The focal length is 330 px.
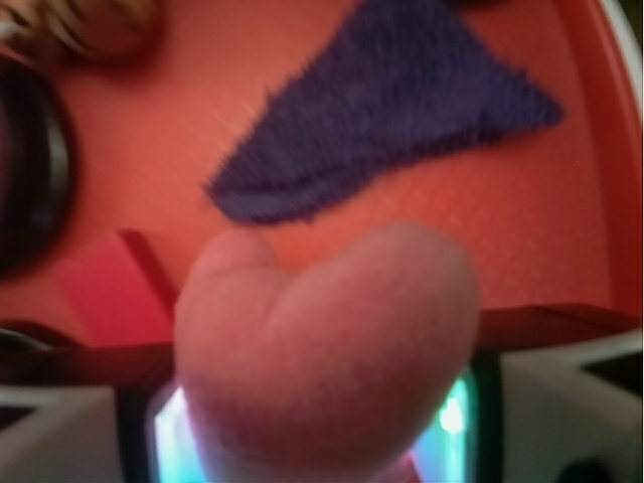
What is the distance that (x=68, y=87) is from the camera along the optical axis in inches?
4.48

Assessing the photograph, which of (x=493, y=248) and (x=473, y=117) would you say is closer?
(x=473, y=117)

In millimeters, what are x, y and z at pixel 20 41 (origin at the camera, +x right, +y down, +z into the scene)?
(-90, -64, 91)

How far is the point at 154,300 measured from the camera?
10.9 centimetres

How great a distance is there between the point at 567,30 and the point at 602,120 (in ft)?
0.128

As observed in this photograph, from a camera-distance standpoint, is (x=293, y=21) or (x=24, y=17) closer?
(x=24, y=17)

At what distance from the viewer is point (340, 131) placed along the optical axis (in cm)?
10.0

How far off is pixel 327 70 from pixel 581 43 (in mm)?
108

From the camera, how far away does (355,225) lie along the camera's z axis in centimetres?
12.2

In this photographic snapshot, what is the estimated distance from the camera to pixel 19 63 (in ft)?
0.336

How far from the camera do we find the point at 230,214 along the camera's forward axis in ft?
0.360

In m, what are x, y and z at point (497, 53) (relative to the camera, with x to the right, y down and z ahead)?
(0.073, -0.073, 0.119)

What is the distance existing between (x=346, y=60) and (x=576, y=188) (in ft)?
0.343

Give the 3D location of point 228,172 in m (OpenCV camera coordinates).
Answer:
(-0.024, -0.023, 0.105)

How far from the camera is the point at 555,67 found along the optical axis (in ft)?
0.395

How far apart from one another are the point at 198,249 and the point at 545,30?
0.160 metres

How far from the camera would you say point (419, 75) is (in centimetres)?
10.1

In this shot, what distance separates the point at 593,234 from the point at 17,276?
23.0 centimetres

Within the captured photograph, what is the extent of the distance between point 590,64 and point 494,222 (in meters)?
0.076

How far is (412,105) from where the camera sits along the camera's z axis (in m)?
0.101
